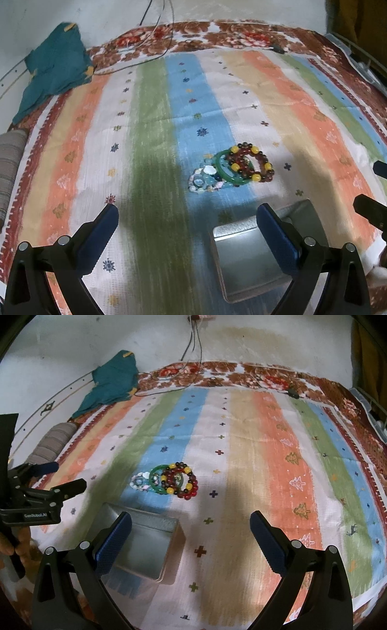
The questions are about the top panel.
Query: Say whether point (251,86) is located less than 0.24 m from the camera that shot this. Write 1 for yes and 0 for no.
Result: 0
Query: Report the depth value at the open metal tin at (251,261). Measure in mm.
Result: In camera coordinates, the open metal tin at (251,261) has a depth of 198 mm.
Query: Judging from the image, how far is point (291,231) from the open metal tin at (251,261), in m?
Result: The 3D distance between point (291,231) and the open metal tin at (251,261) comes to 0.167 m.
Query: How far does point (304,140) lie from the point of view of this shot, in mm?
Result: The estimated depth of point (304,140) from the camera is 317 mm.
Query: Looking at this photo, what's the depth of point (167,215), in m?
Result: From where the picture was taken, point (167,215) is about 0.246 m away.
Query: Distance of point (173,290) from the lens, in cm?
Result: The depth of point (173,290) is 17.6 cm.
